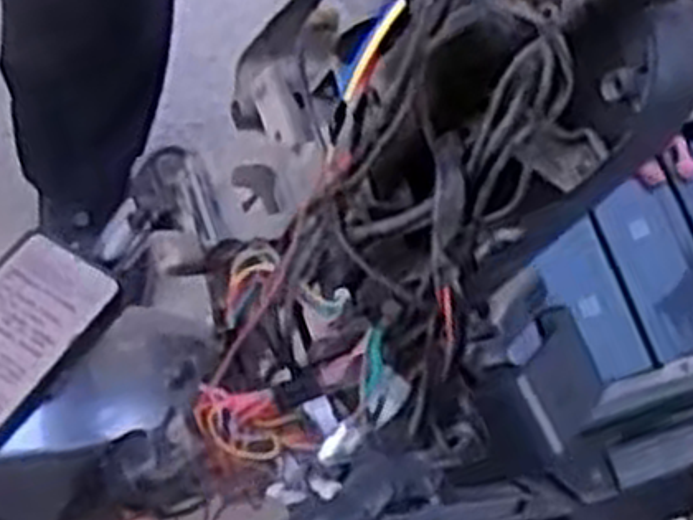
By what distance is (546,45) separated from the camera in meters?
0.525

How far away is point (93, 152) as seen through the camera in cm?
117.1

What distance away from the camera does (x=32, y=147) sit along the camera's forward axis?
1.160 m

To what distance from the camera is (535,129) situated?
54.3cm

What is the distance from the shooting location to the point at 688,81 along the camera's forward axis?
1.730 feet

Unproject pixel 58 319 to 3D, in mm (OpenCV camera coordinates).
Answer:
(-182, 38, 825)

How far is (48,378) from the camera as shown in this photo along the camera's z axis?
813mm

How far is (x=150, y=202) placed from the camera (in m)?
0.780

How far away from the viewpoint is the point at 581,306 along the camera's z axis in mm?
987

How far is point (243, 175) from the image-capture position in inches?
26.98
